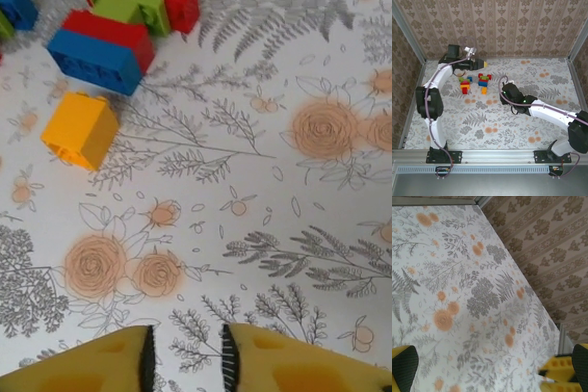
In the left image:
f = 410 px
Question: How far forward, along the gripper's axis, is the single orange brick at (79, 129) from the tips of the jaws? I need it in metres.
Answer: About 0.182 metres

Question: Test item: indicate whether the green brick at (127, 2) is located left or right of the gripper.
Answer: Left

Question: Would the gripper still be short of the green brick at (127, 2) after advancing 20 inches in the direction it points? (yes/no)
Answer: No

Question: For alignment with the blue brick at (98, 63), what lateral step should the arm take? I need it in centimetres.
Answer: Left 5.8 centimetres

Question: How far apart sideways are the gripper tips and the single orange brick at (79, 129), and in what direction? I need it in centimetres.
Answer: Left 6.7 centimetres

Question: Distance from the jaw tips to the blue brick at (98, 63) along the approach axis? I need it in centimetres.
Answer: About 21.8 centimetres

